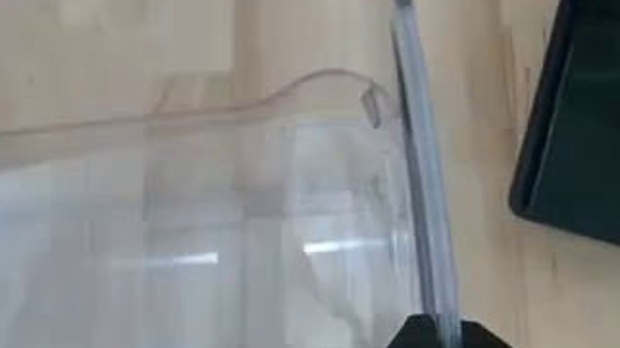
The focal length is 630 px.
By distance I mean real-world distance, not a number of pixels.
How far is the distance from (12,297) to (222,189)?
0.115 metres

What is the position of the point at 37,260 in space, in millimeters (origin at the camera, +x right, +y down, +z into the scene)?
(-133, 44, 320)

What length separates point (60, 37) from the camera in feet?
1.157

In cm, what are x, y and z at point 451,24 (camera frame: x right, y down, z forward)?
(7.5, -7.8, 32.4)

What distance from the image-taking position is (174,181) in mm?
320

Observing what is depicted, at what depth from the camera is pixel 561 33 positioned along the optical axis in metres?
0.262

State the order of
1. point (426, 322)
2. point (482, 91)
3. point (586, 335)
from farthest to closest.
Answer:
1. point (482, 91)
2. point (586, 335)
3. point (426, 322)

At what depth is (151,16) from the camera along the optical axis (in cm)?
34.9

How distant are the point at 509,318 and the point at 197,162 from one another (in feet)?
0.563

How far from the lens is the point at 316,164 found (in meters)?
0.311

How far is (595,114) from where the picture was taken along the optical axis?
11.81 inches

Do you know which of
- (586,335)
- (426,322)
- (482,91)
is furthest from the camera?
(482,91)

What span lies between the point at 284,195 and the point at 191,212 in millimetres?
47

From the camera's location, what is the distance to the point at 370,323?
28.5 cm

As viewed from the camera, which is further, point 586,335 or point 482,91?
point 482,91

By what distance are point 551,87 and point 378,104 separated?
8.5 cm

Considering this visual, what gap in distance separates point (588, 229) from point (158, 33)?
0.782ft

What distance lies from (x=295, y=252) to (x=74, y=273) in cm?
10.9

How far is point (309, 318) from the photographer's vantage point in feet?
0.958

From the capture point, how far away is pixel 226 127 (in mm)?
325

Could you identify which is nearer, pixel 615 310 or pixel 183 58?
pixel 615 310

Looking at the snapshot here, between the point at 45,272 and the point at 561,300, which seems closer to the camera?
the point at 561,300

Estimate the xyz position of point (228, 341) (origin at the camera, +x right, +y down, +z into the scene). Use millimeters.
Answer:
(-38, 80, 296)
